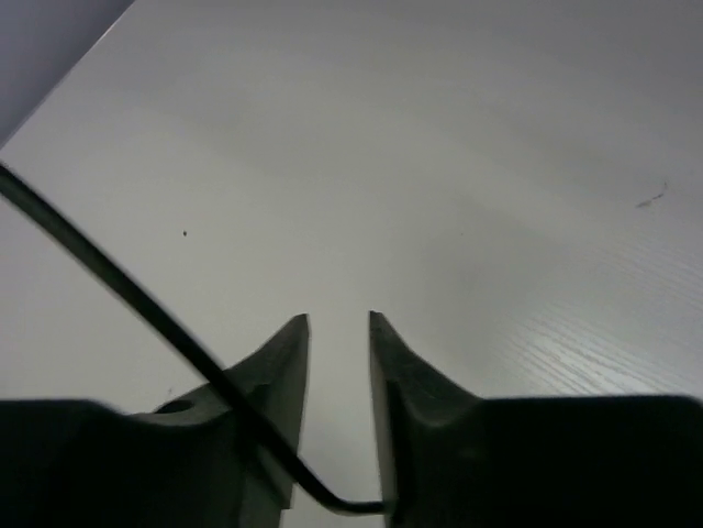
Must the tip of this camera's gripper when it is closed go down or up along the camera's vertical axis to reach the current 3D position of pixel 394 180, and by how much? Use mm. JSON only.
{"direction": "up", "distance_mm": 90}

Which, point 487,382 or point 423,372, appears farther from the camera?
point 487,382

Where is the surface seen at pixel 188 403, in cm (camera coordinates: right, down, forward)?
(-2.9, 2.4, 7.6)

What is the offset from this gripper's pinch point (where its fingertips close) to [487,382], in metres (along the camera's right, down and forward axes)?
(0.091, 0.055, 0.130)

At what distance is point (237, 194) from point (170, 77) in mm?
202

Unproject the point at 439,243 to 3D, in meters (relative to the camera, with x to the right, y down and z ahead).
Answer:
(0.064, -0.018, 0.324)

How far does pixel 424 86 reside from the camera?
0.382 meters

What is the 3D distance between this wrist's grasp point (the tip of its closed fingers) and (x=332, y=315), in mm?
180

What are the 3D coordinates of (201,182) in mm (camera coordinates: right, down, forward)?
(-147, -82, 418)

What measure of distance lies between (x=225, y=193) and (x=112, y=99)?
0.766 ft

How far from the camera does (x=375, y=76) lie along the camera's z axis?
402 mm

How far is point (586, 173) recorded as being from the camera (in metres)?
0.311

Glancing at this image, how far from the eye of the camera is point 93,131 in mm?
496

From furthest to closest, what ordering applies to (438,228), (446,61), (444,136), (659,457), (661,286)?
(446,61) > (444,136) > (438,228) > (661,286) > (659,457)

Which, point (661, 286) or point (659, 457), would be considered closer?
point (659, 457)

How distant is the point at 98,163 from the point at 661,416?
0.552m

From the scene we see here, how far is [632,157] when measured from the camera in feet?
1.002

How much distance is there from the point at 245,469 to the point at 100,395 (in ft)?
1.207

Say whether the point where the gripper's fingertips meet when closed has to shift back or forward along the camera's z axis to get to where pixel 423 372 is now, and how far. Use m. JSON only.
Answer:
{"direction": "back", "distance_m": 0.056}

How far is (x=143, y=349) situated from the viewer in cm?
36.9

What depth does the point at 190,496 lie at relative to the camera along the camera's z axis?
5.3cm

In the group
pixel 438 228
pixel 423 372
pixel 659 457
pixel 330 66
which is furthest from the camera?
pixel 330 66

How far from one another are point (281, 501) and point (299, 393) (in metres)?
0.032

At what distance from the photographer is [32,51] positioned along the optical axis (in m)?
0.562

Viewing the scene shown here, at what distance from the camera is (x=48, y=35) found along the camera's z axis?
1.856ft

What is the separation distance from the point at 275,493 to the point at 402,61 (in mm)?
396

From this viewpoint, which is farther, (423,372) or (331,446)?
(331,446)
